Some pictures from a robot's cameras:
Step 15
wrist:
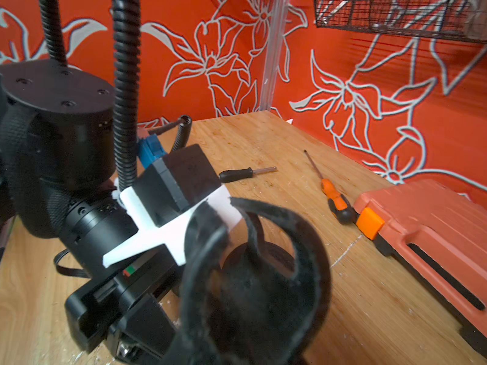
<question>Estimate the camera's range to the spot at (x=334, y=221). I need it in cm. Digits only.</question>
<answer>38.3</answer>
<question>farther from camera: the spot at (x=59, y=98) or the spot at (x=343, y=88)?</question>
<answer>spot at (x=343, y=88)</answer>
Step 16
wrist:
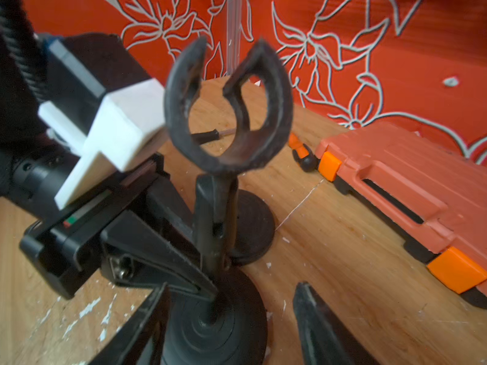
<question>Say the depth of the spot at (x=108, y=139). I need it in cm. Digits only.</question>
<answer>8.2</answer>
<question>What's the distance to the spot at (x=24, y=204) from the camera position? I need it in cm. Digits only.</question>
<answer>13.4</answer>
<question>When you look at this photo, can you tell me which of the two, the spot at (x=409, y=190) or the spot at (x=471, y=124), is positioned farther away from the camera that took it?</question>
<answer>spot at (x=471, y=124)</answer>
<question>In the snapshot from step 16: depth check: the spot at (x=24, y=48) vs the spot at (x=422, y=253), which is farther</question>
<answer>spot at (x=422, y=253)</answer>
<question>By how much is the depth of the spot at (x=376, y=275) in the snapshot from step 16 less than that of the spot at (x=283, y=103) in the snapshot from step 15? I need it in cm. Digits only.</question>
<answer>52.3</answer>
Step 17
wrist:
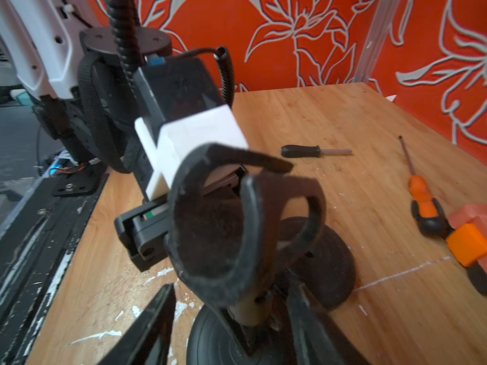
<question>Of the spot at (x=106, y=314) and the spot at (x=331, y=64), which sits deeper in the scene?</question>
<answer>spot at (x=331, y=64)</answer>
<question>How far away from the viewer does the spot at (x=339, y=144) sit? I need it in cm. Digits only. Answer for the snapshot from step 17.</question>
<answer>45.5</answer>
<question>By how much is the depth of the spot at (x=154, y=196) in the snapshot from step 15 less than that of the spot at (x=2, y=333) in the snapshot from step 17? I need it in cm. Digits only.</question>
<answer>11.7</answer>
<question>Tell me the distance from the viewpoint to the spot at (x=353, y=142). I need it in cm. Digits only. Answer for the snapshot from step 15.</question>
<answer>59.1</answer>
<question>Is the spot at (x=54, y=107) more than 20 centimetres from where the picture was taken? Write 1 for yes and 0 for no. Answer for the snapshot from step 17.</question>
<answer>1</answer>
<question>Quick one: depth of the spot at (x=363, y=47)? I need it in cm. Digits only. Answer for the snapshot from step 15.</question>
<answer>51.8</answer>
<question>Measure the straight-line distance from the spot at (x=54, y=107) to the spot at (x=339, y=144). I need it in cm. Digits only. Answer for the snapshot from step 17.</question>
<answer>52.0</answer>
